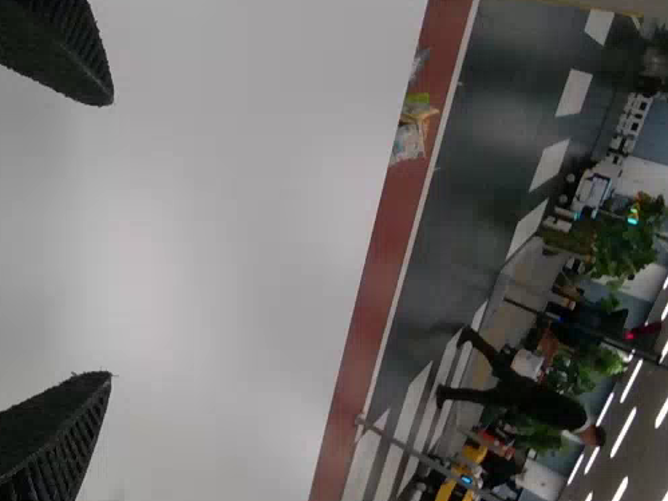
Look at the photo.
Tell me the distance from the camera to point <44, 186>.
about 0.26 m
Guess how far point <433, 444> is from the lens.
about 7.21 m
I want to know how far point <466, 365> is from point <518, 291>.
about 1.43 m
Point <545, 239> is how far from point <44, 186>?
about 8.94 m
